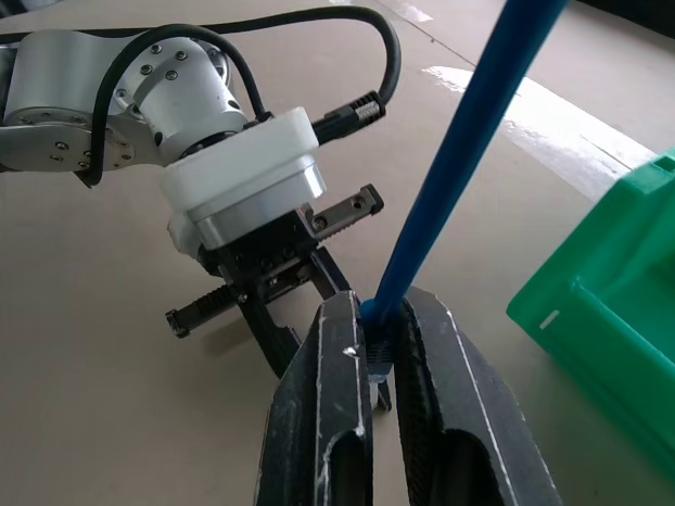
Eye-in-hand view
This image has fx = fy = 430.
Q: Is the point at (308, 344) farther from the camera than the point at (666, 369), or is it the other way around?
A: The point at (666, 369).
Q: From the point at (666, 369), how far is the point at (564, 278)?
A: Approximately 4.3 centimetres.
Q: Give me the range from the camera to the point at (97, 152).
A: Approximately 21.0 centimetres.
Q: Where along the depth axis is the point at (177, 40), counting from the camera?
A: Approximately 19.2 centimetres.
